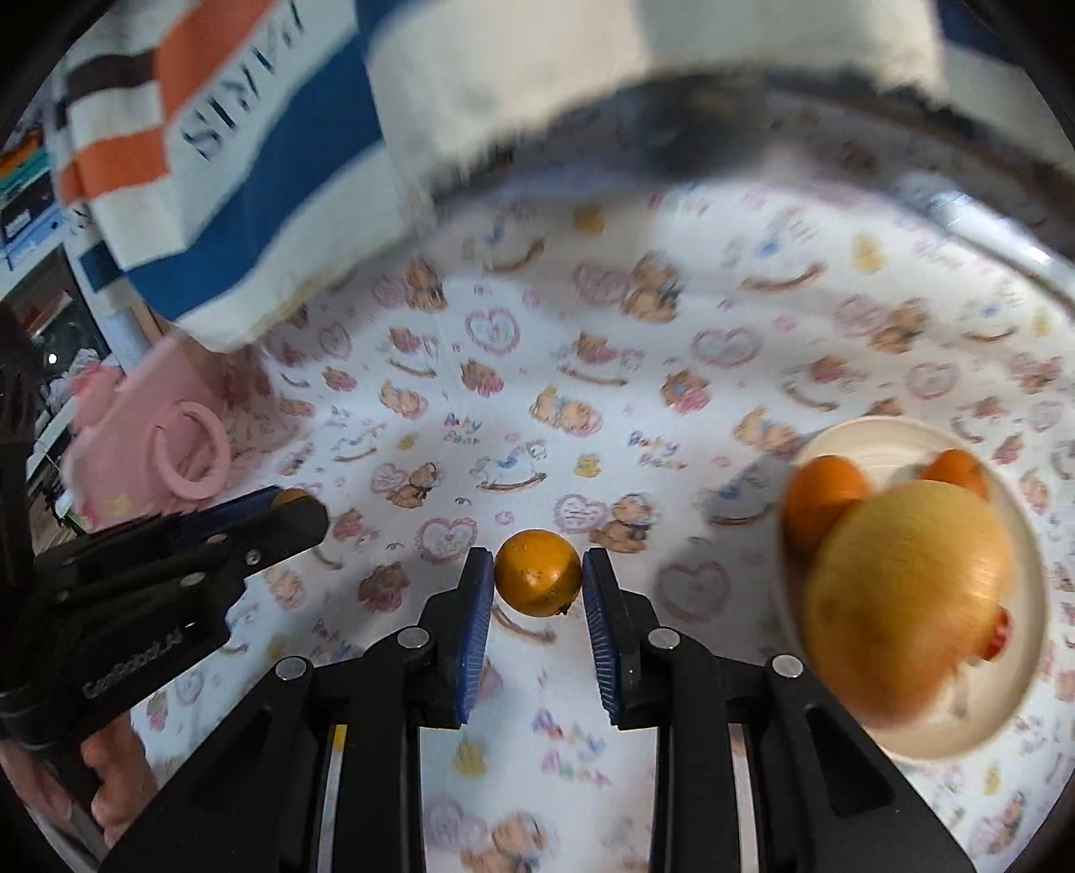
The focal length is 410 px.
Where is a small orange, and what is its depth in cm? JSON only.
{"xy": [538, 573], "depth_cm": 11.8}
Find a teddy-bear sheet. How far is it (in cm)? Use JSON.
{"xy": [538, 377], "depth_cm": 25.4}
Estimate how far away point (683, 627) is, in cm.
16.2
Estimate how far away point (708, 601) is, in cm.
16.8
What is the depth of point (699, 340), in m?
0.192
